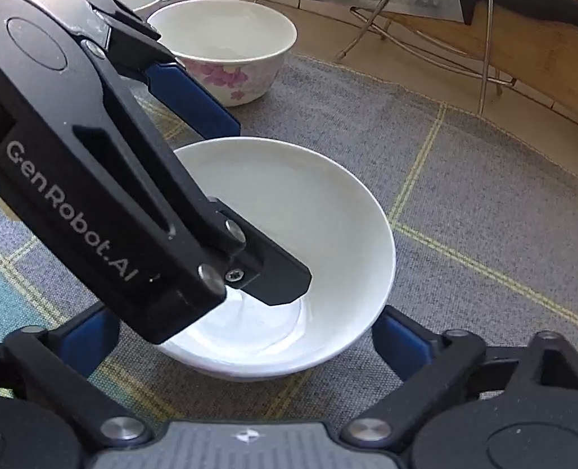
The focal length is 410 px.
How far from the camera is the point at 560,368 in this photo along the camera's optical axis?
0.251ft

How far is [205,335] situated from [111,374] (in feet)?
0.153

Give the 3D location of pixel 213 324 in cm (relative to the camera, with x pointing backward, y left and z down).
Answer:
(-15.9, 2.9, 3.6)

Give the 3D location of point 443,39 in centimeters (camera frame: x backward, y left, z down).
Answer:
(-31.9, -13.9, -16.7)

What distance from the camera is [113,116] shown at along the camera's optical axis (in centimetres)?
8.8

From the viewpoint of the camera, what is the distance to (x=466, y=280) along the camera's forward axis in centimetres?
21.8

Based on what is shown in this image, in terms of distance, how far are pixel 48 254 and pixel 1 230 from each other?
39 millimetres

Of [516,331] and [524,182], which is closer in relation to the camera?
[516,331]

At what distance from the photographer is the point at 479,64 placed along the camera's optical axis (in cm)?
36.9

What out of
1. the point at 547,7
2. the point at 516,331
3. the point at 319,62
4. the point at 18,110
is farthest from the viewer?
the point at 319,62

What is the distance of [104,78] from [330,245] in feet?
0.345

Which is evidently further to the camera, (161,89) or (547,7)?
(547,7)

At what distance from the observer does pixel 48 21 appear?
0.266 feet

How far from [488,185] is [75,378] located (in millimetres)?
286

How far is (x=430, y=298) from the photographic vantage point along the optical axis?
0.683 feet

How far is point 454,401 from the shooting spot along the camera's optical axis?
0.077 m

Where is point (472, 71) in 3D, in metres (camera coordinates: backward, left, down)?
(-0.376, -0.192, -0.163)

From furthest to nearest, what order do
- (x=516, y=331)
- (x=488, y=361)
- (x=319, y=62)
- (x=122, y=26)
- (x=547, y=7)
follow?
1. (x=319, y=62)
2. (x=547, y=7)
3. (x=516, y=331)
4. (x=122, y=26)
5. (x=488, y=361)

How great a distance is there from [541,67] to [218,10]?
275 mm

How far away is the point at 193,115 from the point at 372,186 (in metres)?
0.122

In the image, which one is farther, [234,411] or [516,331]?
[516,331]

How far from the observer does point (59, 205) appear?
6.5 centimetres

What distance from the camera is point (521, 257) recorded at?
235mm
